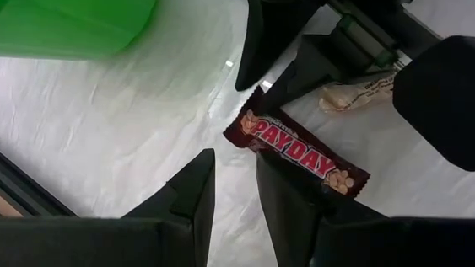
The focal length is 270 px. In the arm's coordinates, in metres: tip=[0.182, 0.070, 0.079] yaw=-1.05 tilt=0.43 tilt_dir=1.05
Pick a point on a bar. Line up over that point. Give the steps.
Bar: at (297, 152)
Going straight down, the gripper lands at: (253, 148)
Gap right in the image ~ 0.031 m
Gap up in the image ~ -0.003 m
Image right, in the arm's axes = (cos(yaw), sin(yaw)) = (cos(-1.05), sin(-1.05)) = (0.498, -0.867)
Image up, in the arm's axes = (-sin(yaw), cos(yaw)) = (0.867, 0.498)
Move = gap right * image right + gap up * image up = 0.031 * (0.498, -0.867) + (-0.003) * (0.867, 0.498) = (0.013, -0.028) m
New position = tip + move = (0.182, 0.070) + (0.013, -0.028) = (0.195, 0.042) m
Length of the move = sqrt(0.013**2 + (-0.028)**2) = 0.031 m
Lined up to begin with (within 0.02 m)? 0.031 >= 0.02, so no
